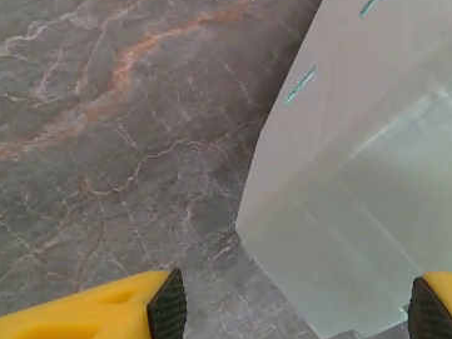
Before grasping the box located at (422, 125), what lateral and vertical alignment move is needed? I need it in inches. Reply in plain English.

The offset is 1.0 inches right and 1.0 inches up.

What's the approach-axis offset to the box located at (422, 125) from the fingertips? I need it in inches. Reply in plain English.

It's 0.8 inches.

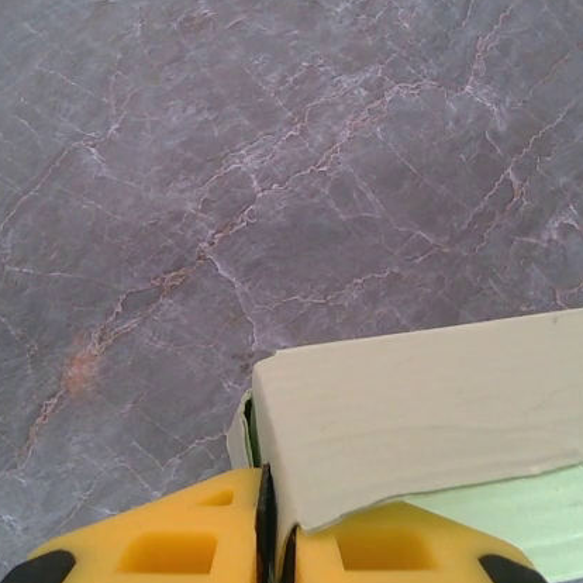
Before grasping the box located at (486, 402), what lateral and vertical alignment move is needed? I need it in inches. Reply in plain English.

The offset is 1.3 inches right and 0.8 inches up.

